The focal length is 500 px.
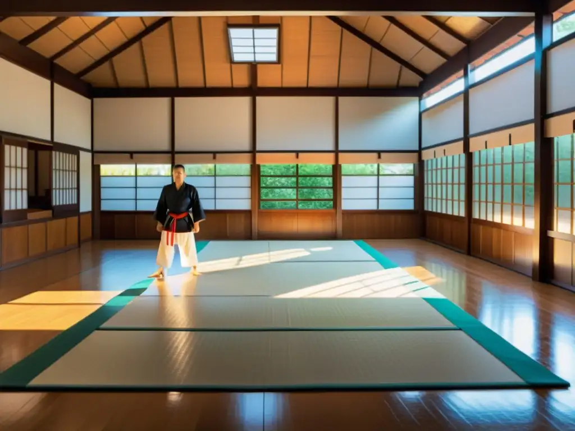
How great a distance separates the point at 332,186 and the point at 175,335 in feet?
23.7

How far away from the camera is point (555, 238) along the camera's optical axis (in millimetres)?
5289

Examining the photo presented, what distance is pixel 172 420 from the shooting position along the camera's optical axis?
7.24 ft

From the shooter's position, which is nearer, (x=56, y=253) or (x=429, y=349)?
(x=429, y=349)

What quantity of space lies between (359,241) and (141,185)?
450 centimetres

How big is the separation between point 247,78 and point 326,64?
157cm

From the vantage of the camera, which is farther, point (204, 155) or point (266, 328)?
point (204, 155)

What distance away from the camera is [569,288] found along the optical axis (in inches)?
195

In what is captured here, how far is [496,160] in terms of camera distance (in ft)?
22.3

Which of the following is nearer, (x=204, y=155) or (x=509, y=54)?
(x=509, y=54)

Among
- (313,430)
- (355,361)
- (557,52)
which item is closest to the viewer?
(313,430)

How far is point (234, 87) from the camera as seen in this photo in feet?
32.9

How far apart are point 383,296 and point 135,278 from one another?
9.25 feet

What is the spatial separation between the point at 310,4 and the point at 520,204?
3469 millimetres

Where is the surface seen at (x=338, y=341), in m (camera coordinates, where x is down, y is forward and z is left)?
(0.82, 3.23, -0.33)

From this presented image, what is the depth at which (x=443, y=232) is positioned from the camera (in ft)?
29.1

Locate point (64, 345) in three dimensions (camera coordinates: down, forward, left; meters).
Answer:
(0.84, 3.19, 1.42)

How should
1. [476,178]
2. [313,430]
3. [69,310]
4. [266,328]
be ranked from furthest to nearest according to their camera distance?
[476,178], [69,310], [266,328], [313,430]

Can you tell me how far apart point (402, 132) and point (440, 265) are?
4.19 m

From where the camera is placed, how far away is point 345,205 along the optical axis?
33.5ft

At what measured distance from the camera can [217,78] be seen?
32.2 feet

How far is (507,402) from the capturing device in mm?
2375

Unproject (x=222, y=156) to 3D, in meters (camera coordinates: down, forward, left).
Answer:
(-1.19, 10.02, 1.31)
